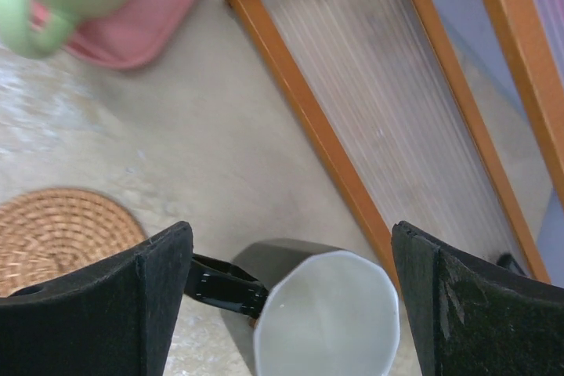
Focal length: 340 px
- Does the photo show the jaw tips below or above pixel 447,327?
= above
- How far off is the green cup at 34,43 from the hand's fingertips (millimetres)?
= 138
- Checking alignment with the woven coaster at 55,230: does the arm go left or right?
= left
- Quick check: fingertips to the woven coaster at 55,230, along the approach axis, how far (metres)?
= 0.028
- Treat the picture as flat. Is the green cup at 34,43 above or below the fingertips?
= above
